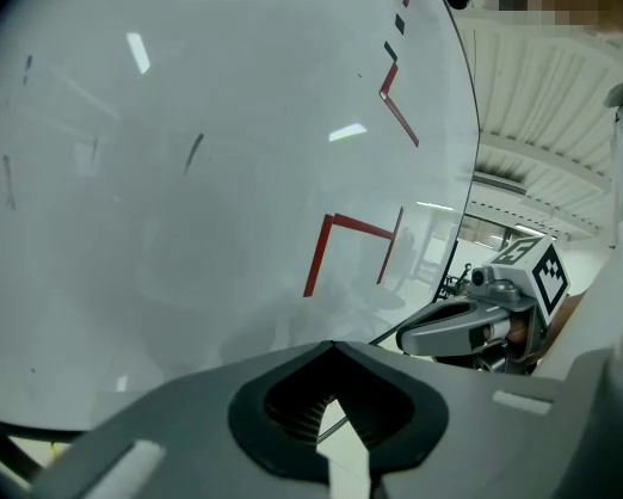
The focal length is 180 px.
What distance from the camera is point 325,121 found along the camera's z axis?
125mm

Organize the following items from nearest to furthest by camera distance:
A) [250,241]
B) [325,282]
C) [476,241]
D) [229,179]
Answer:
[229,179], [250,241], [325,282], [476,241]

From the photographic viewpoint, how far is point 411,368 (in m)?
0.058

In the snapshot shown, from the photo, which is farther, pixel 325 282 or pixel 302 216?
pixel 325 282

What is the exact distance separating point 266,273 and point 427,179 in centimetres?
31.6

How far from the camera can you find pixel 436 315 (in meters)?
0.166

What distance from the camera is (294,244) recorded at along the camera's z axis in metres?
0.144

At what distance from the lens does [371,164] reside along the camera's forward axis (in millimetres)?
172

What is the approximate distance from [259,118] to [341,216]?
0.107m

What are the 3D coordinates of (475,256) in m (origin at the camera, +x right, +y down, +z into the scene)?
(3.655, 0.115, 3.086)

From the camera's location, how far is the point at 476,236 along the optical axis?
10.365ft

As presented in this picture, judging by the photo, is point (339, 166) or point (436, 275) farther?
point (436, 275)

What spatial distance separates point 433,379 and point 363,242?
6.63 inches

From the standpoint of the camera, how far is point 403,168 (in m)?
0.215

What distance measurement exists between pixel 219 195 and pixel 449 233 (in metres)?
0.681

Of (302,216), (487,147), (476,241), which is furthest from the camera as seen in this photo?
(476,241)

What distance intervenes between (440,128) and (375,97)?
229 millimetres

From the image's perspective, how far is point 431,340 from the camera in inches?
5.04

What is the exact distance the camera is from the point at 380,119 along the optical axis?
160 millimetres

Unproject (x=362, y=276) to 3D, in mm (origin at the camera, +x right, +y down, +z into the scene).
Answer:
(66, 35, 226)

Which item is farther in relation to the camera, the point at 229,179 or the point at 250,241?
the point at 250,241

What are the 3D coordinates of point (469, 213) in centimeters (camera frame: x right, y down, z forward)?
(334.9, -82.8, 298.2)
